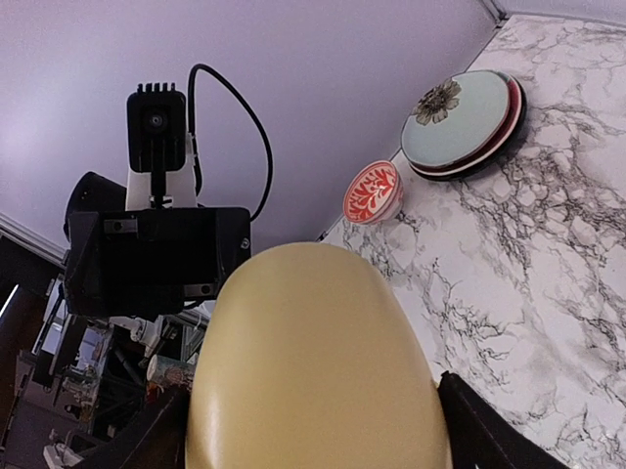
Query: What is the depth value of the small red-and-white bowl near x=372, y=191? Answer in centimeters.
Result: 57.8 cm
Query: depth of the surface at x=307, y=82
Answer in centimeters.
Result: 58.6 cm
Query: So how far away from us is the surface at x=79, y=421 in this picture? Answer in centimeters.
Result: 228.3 cm
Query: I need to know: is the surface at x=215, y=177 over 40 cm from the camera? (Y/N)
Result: Y
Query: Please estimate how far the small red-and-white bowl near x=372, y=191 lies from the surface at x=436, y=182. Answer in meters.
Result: 0.121 m
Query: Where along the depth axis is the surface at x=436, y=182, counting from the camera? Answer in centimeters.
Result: 49.4 cm
